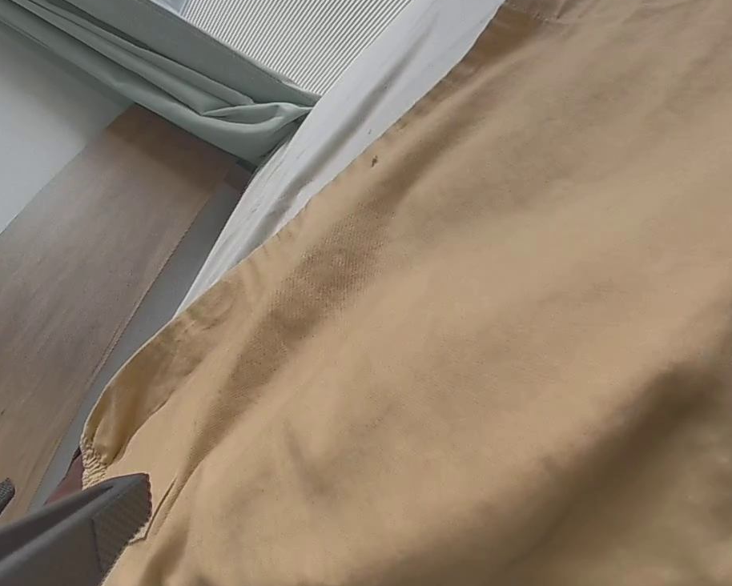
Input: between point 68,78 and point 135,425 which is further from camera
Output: Point 68,78.
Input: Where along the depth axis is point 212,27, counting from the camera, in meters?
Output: Around 1.010 m.
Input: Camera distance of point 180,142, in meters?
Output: Around 1.171 m.
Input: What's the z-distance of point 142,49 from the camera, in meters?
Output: Around 0.949 m.
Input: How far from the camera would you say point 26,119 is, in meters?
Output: Around 0.906 m.
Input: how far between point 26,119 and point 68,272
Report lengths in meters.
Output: Around 0.523 m.
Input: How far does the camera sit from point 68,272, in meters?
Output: Around 0.848 m.
